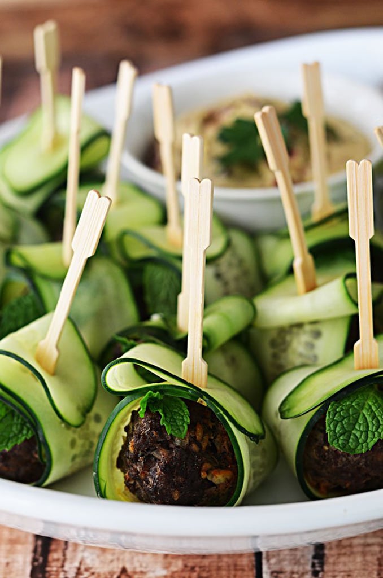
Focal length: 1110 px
real length of the green herb garnish located at <251, 139> (m):
0.048
depth at the bamboo pick located at <197, 277> (m):
0.328
the green vegetable wrap located at <170, 386> or the green herb garnish located at <251, 139> in front:
green vegetable wrap
the browned meatball located at <179, 460> depth (from camera) (m):
0.324
the cucumber slice located at <241, 444> est. width (m):
0.035
